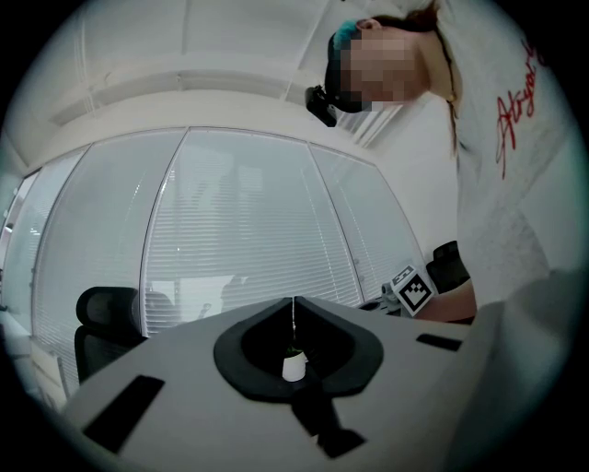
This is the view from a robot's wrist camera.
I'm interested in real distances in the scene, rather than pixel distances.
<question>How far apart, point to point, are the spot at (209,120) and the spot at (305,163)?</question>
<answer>972 mm</answer>
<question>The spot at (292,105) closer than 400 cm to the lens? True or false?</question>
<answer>True</answer>
